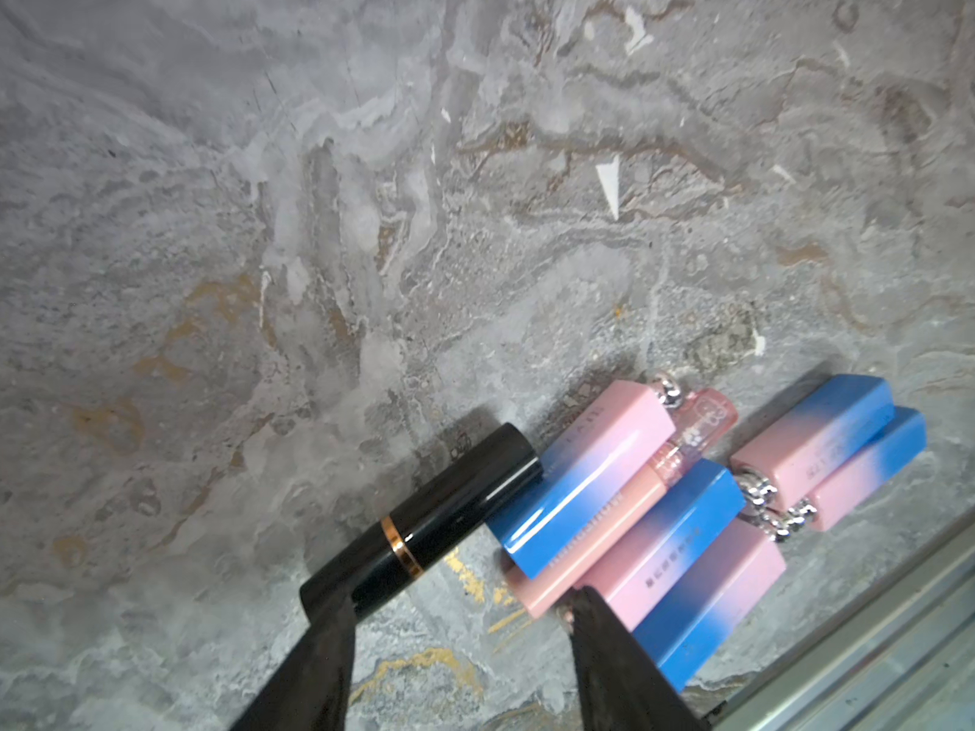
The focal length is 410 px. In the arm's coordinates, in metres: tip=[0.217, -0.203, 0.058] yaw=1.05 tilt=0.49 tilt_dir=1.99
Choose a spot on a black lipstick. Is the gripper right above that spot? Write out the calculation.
Black lipstick: at (434, 524)
Spot straight below the gripper: (441, 558)
Gap right in the picture ~ -0.002 m
Gap up in the picture ~ 0.010 m
Picture right, in the arm's axes = (cos(yaw), sin(yaw)) = (cos(1.05), sin(1.05)) = (0.498, 0.867)
Picture up, in the arm's axes = (-sin(yaw), cos(yaw)) = (-0.867, 0.498)
Move = gap right * picture right + gap up * picture up = -0.002 * (0.498, 0.867) + 0.010 * (-0.867, 0.498) = (-0.010, 0.003) m
Goal = tip + move = (0.217, -0.203) + (-0.010, 0.003) = (0.207, -0.200) m
Distance to move = sqrt((-0.010)**2 + 0.003**2) = 0.010 m
Lined up (within 0.02 m)? 0.010 < 0.02, so yes
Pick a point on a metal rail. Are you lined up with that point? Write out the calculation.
Metal rail: at (877, 621)
Spot straight below the gripper: (441, 558)
Gap right in the picture ~ 0.246 m
Gap up in the picture ~ -0.081 m
Picture right, in the arm's axes = (cos(yaw), sin(yaw)) = (cos(1.05), sin(1.05)) = (0.498, 0.867)
Picture up, in the arm's axes = (-sin(yaw), cos(yaw)) = (-0.867, 0.498)
Move = gap right * picture right + gap up * picture up = 0.246 * (0.498, 0.867) + (-0.081) * (-0.867, 0.498) = (0.193, 0.173) m
Goal = tip + move = (0.217, -0.203) + (0.193, 0.173) = (0.410, -0.030) m
Distance to move = sqrt(0.193**2 + 0.173**2) = 0.259 m
Lined up (within 0.02 m)? 0.259 >= 0.02, so no
